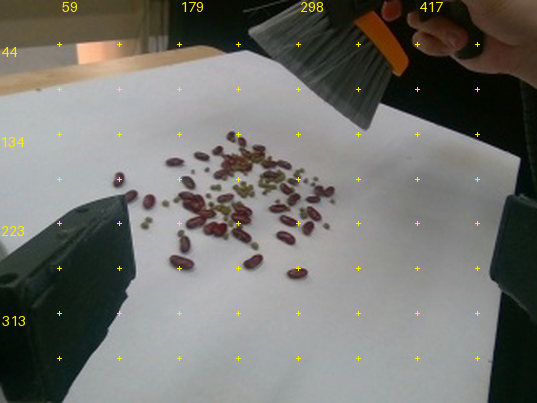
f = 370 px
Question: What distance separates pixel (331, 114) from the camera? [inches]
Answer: Roughly 20.4 in from the viewpoint.

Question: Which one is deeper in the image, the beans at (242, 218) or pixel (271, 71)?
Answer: That would be pixel (271, 71).

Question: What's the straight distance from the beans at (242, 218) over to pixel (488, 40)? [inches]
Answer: They're about 10.2 in apart.

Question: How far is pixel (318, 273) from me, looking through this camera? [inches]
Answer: Around 10.5 in.

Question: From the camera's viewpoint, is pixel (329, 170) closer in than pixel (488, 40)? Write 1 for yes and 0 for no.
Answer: 0

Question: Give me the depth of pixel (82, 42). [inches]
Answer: About 59.5 in from the camera.

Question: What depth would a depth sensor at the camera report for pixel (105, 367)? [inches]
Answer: 7.3 in from the camera.

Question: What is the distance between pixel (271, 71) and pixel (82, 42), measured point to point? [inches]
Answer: It comes to 49.2 in.

